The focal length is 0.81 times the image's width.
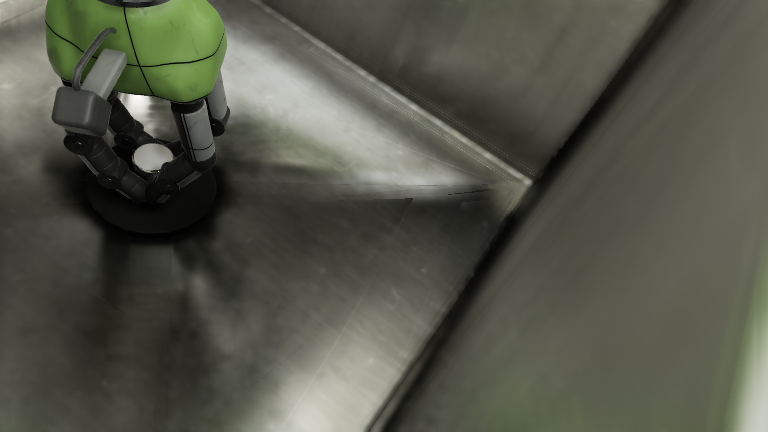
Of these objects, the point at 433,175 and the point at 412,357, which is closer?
the point at 412,357

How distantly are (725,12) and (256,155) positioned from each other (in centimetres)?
42.7

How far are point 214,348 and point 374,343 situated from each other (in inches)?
4.22

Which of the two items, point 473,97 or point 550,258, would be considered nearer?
point 550,258

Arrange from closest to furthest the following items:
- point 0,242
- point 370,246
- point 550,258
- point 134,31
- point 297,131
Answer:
1. point 550,258
2. point 134,31
3. point 0,242
4. point 370,246
5. point 297,131

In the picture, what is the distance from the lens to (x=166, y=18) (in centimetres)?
32.1

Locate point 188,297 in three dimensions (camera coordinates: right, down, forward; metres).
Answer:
(-0.129, 0.054, 0.414)

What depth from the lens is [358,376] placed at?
0.415m

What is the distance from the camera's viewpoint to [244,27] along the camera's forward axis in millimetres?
600

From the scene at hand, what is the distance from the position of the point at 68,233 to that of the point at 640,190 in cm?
41.8

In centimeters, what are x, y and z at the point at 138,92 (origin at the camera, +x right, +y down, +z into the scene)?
(-13.5, -6.8, 34.3)

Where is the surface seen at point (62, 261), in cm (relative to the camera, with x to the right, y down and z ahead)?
(-20.8, 2.9, 40.4)

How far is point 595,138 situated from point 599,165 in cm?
8.0

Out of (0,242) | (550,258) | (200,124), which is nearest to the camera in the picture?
(550,258)

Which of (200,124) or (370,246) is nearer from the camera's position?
(200,124)

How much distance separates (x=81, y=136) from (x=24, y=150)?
96 millimetres

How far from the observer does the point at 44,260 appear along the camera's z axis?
401 millimetres

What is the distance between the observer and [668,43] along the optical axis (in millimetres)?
190

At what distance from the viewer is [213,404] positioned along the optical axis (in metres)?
0.377

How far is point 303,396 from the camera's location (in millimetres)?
396

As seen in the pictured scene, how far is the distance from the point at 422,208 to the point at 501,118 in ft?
0.373

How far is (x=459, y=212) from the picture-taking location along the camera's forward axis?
533 mm

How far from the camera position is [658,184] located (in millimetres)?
69
